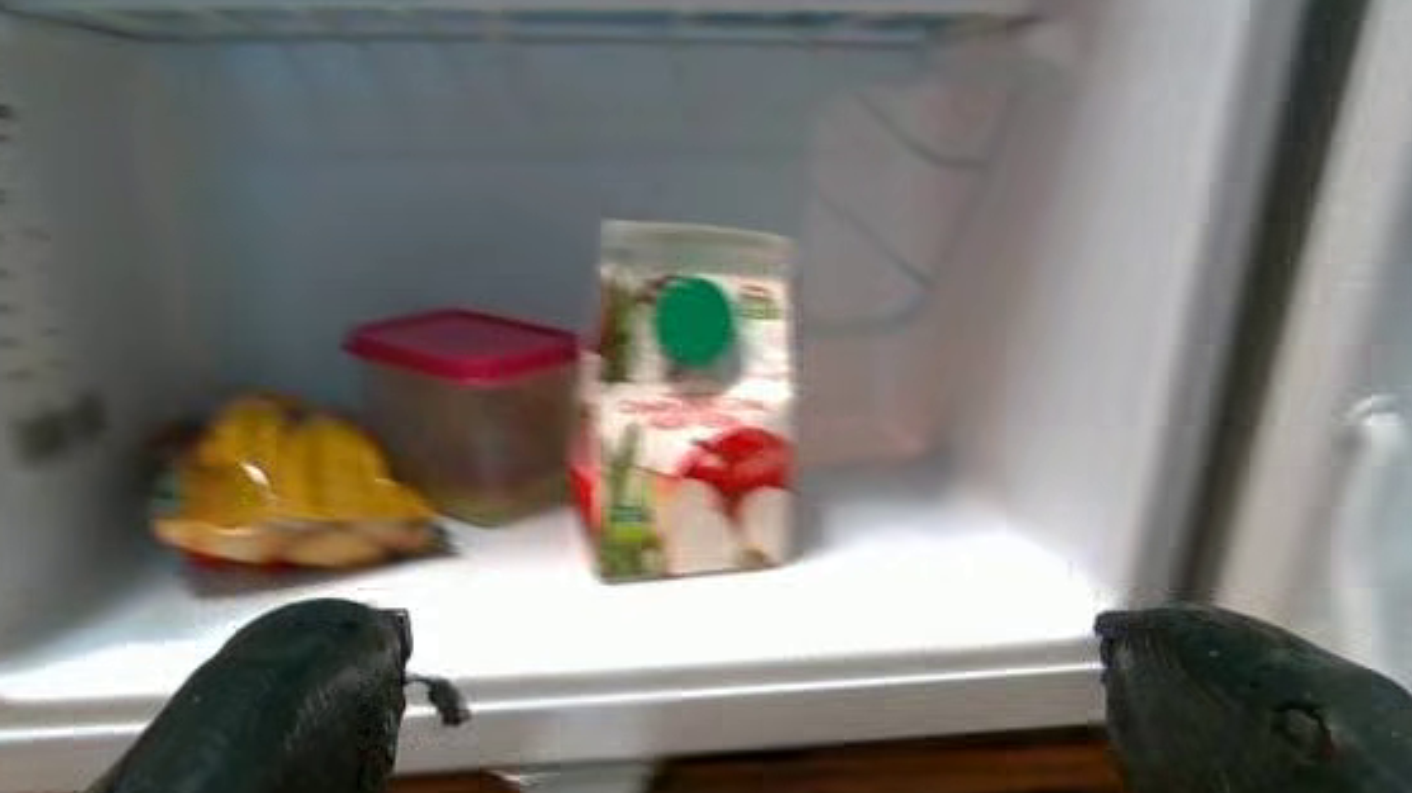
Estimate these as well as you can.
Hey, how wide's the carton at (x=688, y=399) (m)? The width across the carton at (x=688, y=399) works out to 0.072 m.
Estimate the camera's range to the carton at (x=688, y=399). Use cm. Along the camera's viewing axis, the carton at (x=688, y=399) is 34.3 cm out.
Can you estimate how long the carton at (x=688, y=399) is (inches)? The overall length of the carton at (x=688, y=399) works out to 4.7 in.
